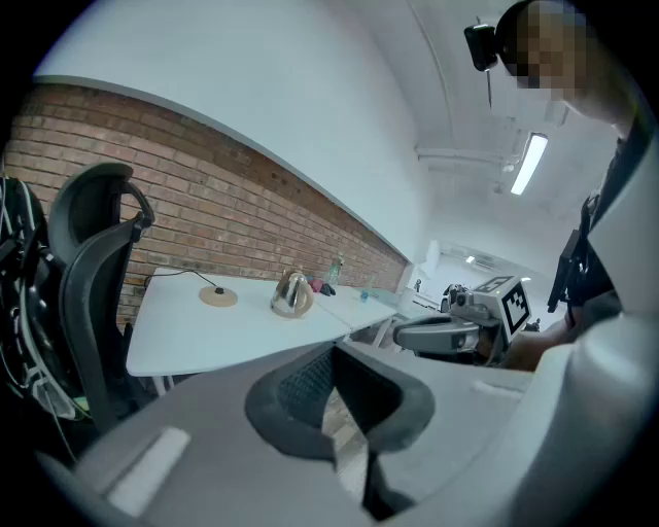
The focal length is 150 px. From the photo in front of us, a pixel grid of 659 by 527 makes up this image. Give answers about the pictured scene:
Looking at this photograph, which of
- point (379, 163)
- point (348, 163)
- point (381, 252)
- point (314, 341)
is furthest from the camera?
point (381, 252)

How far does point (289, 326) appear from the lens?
0.583 metres

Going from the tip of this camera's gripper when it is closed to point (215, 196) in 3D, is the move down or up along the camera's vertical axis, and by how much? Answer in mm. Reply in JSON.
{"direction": "up", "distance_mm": 386}

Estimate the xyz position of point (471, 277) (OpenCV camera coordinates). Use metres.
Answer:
(5.248, 0.557, 4.770)

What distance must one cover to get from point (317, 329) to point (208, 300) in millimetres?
456

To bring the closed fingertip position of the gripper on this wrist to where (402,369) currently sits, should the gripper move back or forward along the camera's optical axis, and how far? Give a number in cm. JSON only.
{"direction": "back", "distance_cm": 4.9}

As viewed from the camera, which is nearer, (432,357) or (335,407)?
(432,357)

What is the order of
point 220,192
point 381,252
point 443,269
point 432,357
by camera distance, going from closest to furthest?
point 432,357 → point 220,192 → point 381,252 → point 443,269

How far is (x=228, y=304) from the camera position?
1.750ft

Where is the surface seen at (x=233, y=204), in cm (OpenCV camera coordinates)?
(-52.4, -30.8, 70.8)

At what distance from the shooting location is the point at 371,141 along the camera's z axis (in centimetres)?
112.2

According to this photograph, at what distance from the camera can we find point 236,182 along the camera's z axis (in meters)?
0.683

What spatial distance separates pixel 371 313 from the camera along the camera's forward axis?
3.492 feet

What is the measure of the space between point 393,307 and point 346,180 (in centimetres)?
125.3

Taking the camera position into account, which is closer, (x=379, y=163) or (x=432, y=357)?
(x=432, y=357)

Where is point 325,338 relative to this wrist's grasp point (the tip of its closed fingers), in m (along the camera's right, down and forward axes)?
(-0.037, 0.253, 0.484)

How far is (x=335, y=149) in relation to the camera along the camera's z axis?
899 mm

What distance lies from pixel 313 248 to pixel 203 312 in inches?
35.13

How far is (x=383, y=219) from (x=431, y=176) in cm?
219.5

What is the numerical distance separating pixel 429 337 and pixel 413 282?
394.7 centimetres

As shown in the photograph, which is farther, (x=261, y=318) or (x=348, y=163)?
(x=348, y=163)

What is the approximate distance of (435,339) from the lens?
15.5 cm

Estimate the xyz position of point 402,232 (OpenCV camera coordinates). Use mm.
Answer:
(1018, -455, 2165)

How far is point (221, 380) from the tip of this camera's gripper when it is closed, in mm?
83

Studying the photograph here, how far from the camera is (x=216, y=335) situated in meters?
0.373

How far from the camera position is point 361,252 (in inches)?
70.06

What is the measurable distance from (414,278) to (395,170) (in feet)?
8.916
